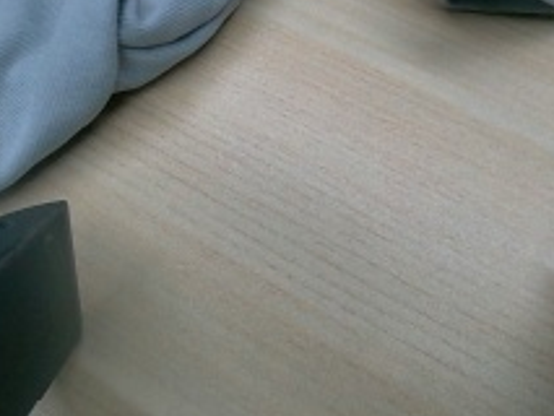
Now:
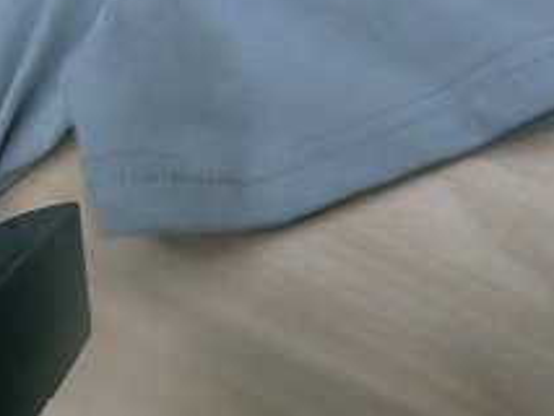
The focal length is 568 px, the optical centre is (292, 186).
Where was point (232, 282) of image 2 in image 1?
[535, 64]
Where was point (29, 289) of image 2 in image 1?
on the gripper
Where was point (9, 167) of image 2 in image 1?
out of view
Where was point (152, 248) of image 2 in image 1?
[444, 28]
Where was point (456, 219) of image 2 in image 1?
out of view
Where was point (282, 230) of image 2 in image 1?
out of view
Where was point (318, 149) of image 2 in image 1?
out of view
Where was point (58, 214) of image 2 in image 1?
on the gripper
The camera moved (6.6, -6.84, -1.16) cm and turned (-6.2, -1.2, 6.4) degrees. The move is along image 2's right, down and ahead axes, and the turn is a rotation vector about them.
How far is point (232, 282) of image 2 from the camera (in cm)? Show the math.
Same point in image 1: (535, 64)
Lens distortion: small
Without the rotation = (535, 64) rotated by (6.2, 1.2, -6.4) degrees = (538, -32)
Shift in y = -32 - 282 = -314 px
Pixels from centre = -32 - 186 = -218 px
Depth = (focal length * move down - pixels from centre * move ahead) / shift = (568 * (-6.84) - (-218) * (-1.16)) / (-314) = (-3885.12 - 252.88) / (-314) = -4138 / (-314) = 13.2 cm
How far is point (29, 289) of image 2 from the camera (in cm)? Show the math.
Same point in image 1: it moves with the camera, so can't triangulate
Estimated depth ≈ 7.0 cm
